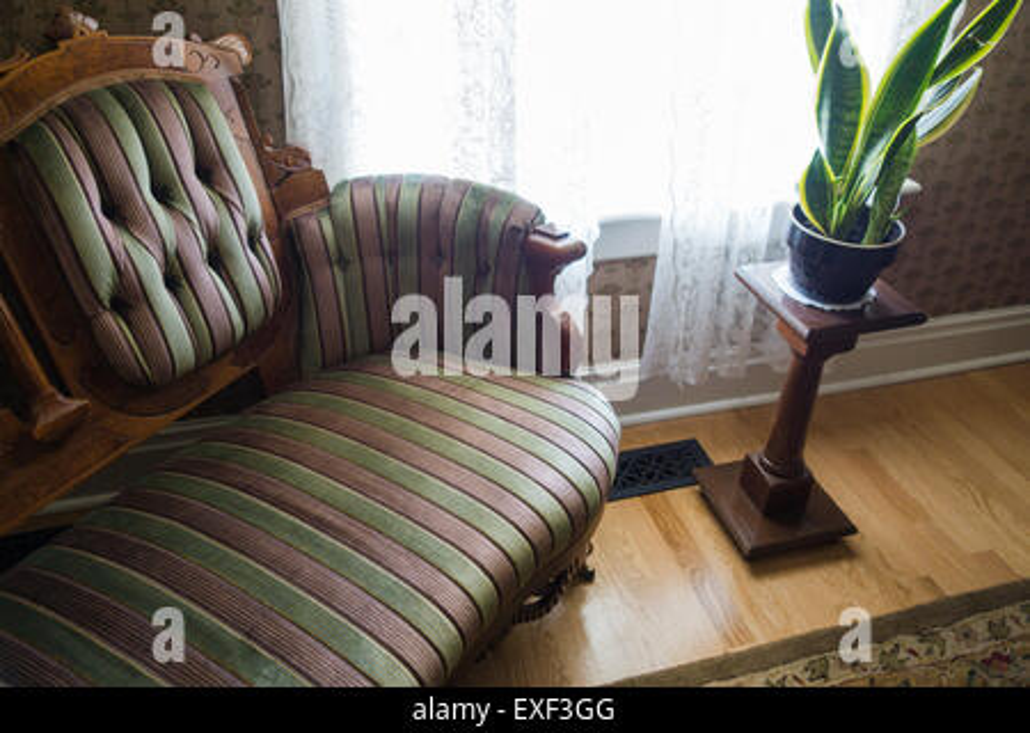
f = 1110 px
Estimate the actual length of the square table top at (822, 319). (in feet) Number only. 1.0
Quick check: width of the tufted backrest at (152, 225) in feet? Number only. 1.3
